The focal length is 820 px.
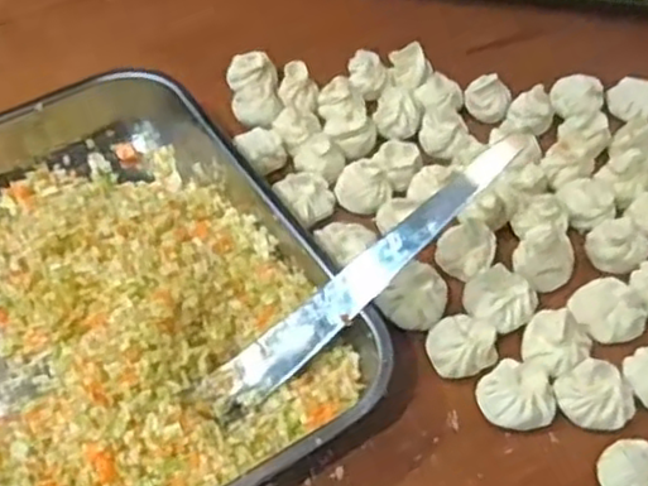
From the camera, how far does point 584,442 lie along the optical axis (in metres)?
0.364

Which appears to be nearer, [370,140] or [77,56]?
[370,140]

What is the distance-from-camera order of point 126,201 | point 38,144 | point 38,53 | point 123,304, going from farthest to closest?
point 38,53, point 38,144, point 126,201, point 123,304

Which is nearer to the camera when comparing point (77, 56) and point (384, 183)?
point (384, 183)

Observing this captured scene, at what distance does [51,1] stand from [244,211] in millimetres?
266

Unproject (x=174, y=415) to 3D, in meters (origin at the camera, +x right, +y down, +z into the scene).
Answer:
(-0.061, 0.071, 0.338)

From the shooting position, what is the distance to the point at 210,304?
0.388 metres

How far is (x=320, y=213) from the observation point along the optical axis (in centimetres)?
43.8

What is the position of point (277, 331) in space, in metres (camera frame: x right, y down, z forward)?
(-0.021, 0.040, 0.372)

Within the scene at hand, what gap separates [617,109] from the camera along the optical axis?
1.616 feet

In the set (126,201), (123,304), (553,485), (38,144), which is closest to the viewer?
(553,485)

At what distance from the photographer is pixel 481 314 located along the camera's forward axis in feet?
1.267

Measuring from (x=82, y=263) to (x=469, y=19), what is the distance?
13.04 inches

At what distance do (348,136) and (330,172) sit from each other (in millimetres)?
27

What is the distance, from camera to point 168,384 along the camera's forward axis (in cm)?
35.2

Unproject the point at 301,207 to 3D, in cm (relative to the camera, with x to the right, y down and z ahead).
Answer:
(-1.2, -1.9, 43.4)

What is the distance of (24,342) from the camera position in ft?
1.290

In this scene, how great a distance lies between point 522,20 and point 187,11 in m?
0.236

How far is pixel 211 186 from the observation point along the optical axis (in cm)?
44.0

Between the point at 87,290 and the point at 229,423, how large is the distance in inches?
4.05

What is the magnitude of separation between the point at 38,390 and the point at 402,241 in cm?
18.0

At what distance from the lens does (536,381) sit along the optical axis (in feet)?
1.194
